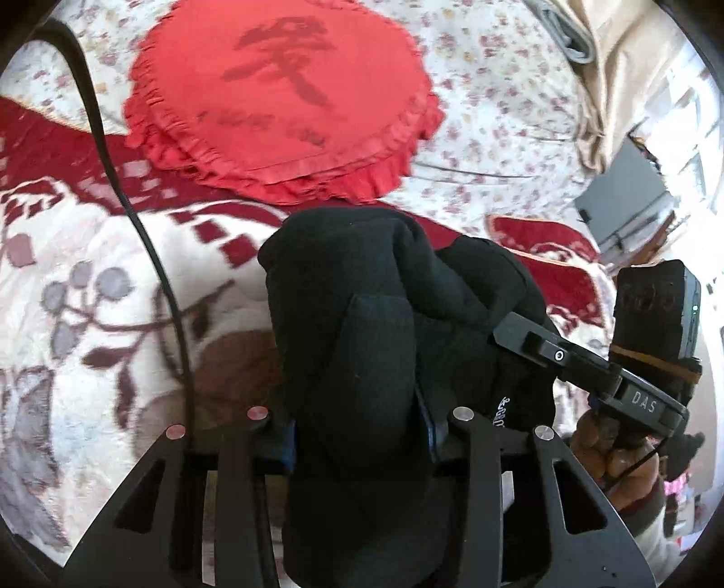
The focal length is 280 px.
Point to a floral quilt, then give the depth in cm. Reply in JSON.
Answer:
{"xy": [497, 90], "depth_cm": 42.2}

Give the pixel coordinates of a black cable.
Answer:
(135,217)

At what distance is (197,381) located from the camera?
0.138m

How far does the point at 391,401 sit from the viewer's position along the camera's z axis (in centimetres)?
8.3

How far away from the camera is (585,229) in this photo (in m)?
0.715

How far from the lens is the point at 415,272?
0.116m

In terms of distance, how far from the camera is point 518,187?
0.553m

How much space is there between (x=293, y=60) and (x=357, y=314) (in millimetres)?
277

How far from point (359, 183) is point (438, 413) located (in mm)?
297

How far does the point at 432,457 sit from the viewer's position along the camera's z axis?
0.063m

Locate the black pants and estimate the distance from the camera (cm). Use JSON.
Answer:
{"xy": [362, 325], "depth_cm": 9.0}

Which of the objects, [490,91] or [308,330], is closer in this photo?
[308,330]

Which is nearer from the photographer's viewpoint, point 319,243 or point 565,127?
point 319,243

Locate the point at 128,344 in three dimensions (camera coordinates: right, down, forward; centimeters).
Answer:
(-13.8, 2.9, 12.3)

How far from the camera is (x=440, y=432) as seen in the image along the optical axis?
7.0 centimetres

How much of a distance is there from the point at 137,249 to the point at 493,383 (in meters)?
0.245

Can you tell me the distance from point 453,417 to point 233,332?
141 millimetres

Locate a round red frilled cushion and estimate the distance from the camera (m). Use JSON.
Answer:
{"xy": [280, 99], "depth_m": 0.214}

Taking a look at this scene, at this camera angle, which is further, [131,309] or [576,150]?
[576,150]

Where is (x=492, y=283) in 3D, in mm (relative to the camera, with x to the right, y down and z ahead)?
(72, -7, 139)

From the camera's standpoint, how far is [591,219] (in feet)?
2.528
